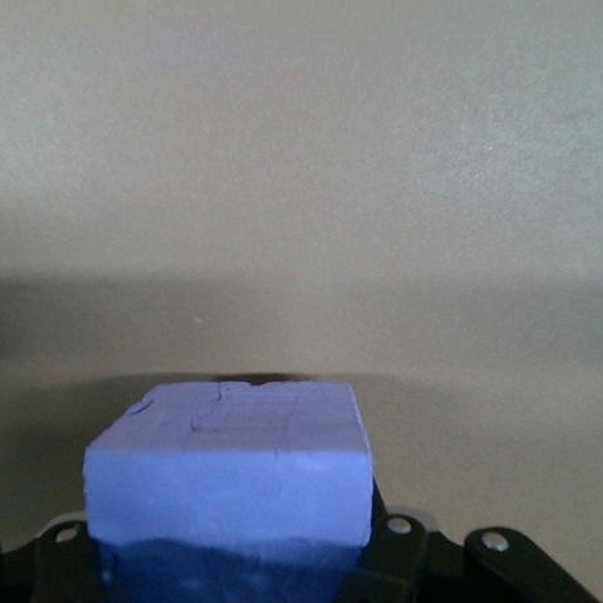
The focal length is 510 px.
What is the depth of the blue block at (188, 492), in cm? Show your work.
Real span: about 6.0 cm
Edge pixels: (86, 492), (371, 492)
Span in pixels = 371 - 86 = 285 px
Distance = focal length * real span / span in pixels = 510 * 6.0 / 285 = 10.7 cm
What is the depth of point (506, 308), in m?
0.19
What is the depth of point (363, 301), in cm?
18.6
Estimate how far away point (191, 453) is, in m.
0.11
